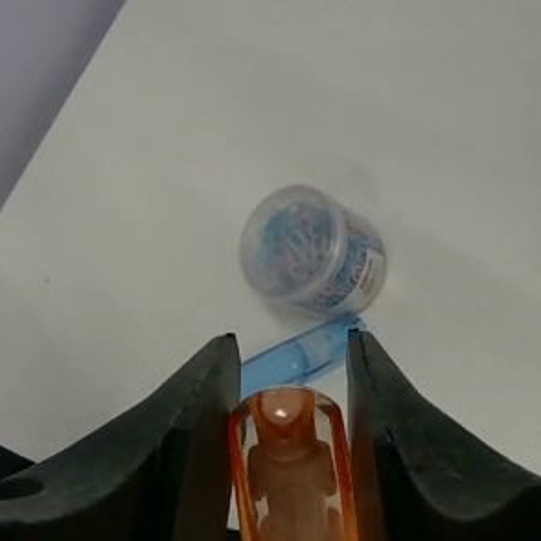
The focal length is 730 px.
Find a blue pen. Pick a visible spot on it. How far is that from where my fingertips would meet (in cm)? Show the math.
Where the fingertips would meet: pixel (292, 350), depth ~ 14.9 cm
Blue pen: pixel (297, 361), depth ~ 38.1 cm
Forward = object depth - fingertip depth = 38.1 - 14.9 = 23.2 cm
Right of the fingertips ~ -0.6 cm
Down from the fingertips ~ 3.6 cm
Straight-line distance = sqrt(forward**2 + right**2 + down**2) = sqrt(23.2**2 + (-0.6)**2 + 3.6**2) = 23.5 cm
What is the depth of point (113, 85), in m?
0.55
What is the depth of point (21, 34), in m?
0.56
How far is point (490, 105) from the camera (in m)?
0.37
